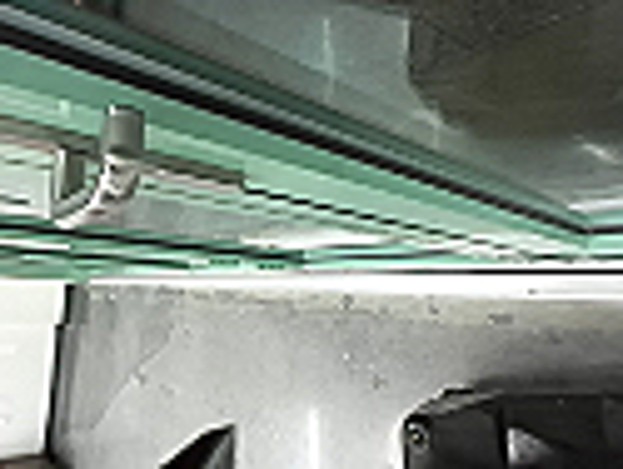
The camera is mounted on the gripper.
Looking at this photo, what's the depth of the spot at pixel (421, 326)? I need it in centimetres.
132.7 centimeters.
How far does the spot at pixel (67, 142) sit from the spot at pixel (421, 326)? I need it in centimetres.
117.0 centimeters.
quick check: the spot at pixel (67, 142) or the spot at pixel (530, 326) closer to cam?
The spot at pixel (67, 142).
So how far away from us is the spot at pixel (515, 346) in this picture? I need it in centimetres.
110.0 centimeters.
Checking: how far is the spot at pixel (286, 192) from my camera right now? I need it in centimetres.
49.4 centimeters.
